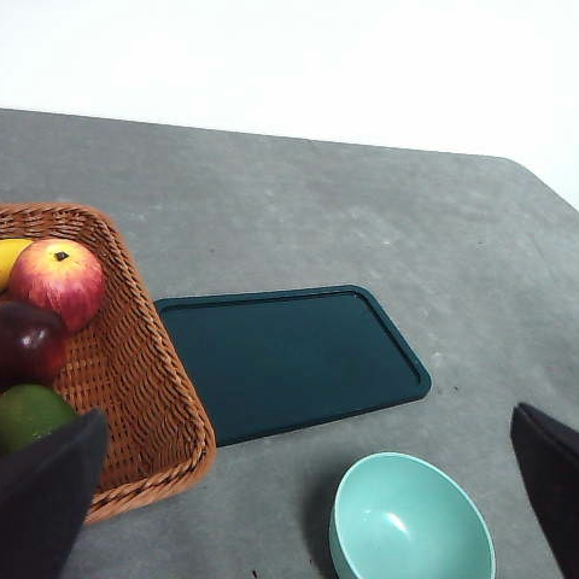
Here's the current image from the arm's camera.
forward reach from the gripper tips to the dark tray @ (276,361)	0.364 m
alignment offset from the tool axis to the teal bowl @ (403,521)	Right 0.071 m and down 0.250 m
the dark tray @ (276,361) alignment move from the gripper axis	Left 0.035 m and down 0.178 m
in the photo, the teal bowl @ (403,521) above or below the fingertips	Below
